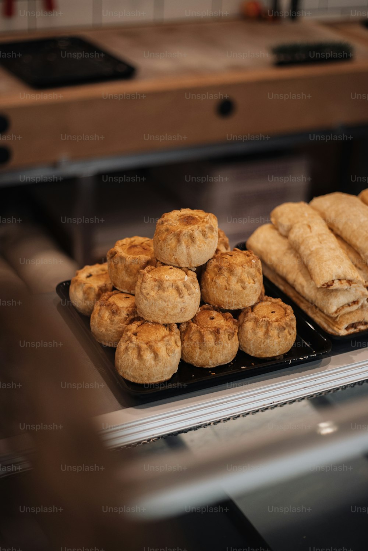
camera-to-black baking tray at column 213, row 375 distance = 1.14 meters.
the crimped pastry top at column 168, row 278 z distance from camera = 1.14 meters.
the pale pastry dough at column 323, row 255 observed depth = 1.24 meters.
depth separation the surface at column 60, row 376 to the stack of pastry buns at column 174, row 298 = 0.47 meters.
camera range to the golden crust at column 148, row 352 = 1.11 meters.
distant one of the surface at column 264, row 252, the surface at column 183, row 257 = The surface at column 264, row 252.
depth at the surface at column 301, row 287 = 1.28 meters.
